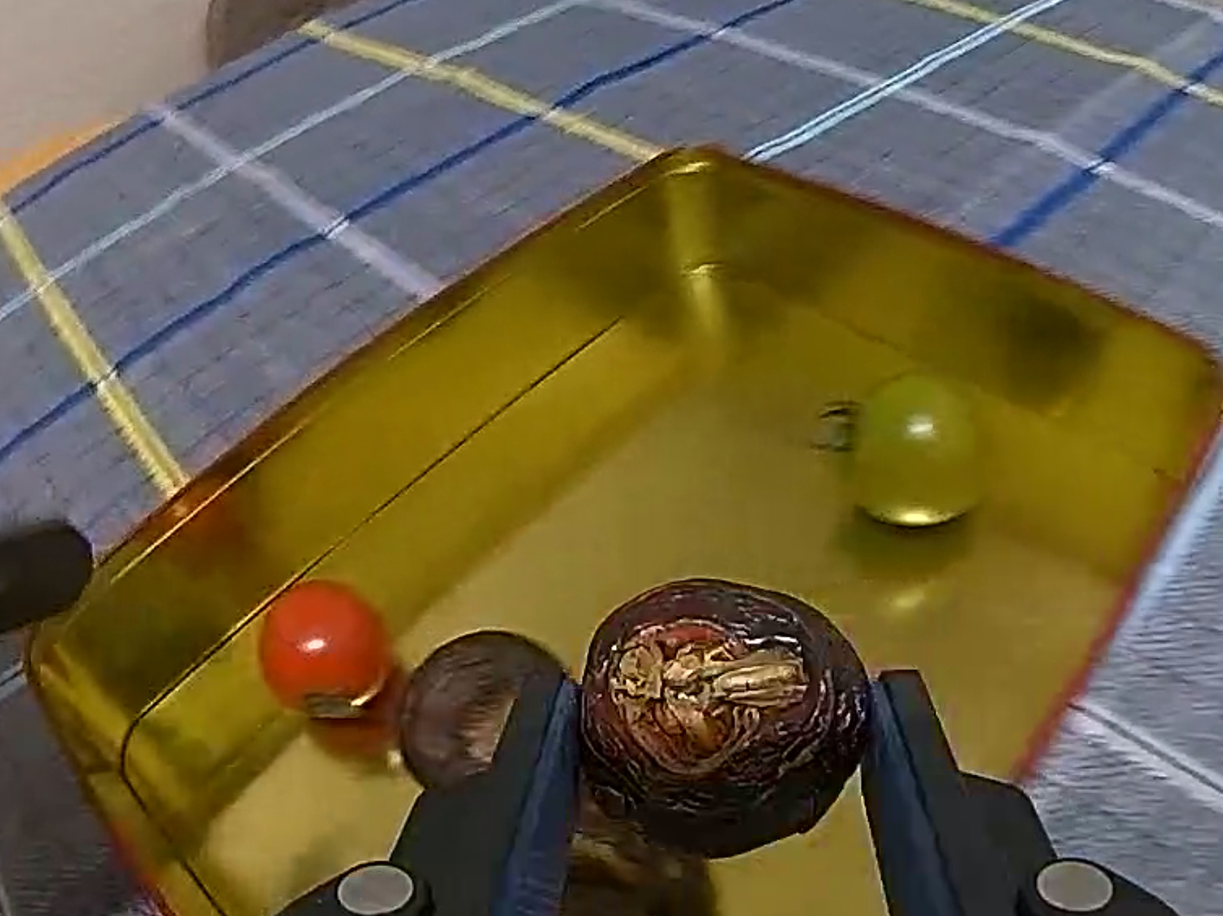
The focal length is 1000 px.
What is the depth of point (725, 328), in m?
0.305
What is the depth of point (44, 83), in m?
1.286
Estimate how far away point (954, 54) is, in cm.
44.1
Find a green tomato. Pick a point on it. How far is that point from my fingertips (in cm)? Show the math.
Where the fingertips would meet: pixel (724, 718), depth ≈ 12.9 cm
Green tomato: pixel (918, 459), depth ≈ 22.9 cm
Forward = object depth - fingertip depth = 22.9 - 12.9 = 10.0 cm
Right of the fingertips ≈ 4.6 cm
Down from the fingertips ≈ -3.3 cm
Total distance = √(forward² + right² + down²) = √(10.0² + 4.6² + (-3.3)²) = 11.5 cm
